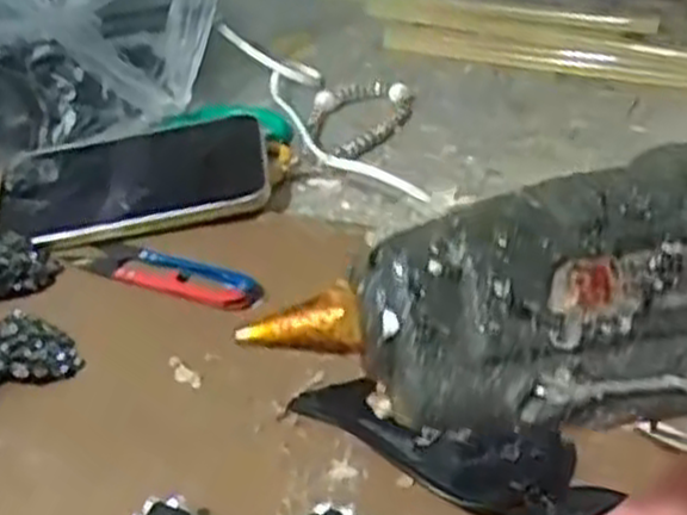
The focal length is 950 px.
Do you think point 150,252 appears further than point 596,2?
No

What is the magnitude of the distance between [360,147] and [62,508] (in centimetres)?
28.7

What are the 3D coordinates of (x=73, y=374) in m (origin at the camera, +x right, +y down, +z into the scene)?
(-0.130, 0.056, 0.463)

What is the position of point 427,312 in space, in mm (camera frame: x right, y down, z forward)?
(15, 10, 175)

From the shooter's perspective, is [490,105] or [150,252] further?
[490,105]

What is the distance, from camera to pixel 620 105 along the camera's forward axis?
60.3 centimetres

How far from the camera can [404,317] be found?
175 mm

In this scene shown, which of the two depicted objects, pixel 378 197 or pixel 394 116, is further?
pixel 394 116

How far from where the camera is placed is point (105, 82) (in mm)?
590

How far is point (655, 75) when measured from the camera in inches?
24.61

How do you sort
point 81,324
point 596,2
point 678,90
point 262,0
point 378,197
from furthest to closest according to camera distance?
point 262,0, point 596,2, point 678,90, point 378,197, point 81,324

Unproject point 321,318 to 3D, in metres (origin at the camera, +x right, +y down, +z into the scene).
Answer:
(-0.004, 0.012, 0.185)

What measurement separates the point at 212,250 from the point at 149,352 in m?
0.079

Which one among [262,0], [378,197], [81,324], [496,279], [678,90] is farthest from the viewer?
[262,0]

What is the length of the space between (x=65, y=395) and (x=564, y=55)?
15.96 inches

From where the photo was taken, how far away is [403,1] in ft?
2.330

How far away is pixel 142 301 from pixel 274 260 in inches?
2.90

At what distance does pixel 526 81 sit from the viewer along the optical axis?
634mm

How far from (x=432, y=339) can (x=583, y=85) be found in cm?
49.3

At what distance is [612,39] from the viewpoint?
2.212 feet

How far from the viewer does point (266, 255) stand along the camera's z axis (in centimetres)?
52.3

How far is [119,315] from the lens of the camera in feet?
1.619
